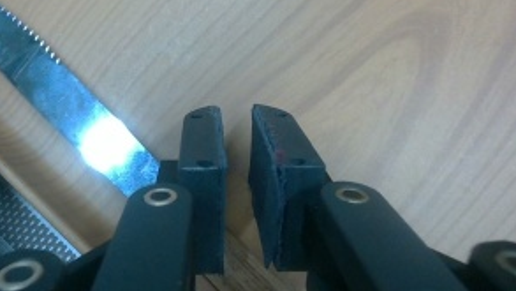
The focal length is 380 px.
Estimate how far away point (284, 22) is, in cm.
14.2
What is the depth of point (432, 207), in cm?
13.7
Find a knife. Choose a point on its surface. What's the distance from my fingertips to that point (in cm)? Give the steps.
Where the fingertips would meet: at (231, 147), depth ≈ 10.8 cm
Knife: at (48, 87), depth ≈ 14.4 cm
Forward = object depth - fingertip depth = 14.4 - 10.8 = 3.6 cm
Right of the fingertips ≈ -6.8 cm
Down from the fingertips ≈ -2.4 cm
Straight-line distance = sqrt(forward^2 + right^2 + down^2) = sqrt(3.6^2 + (-6.8)^2 + (-2.4)^2) = 8.1 cm
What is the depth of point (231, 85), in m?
0.143
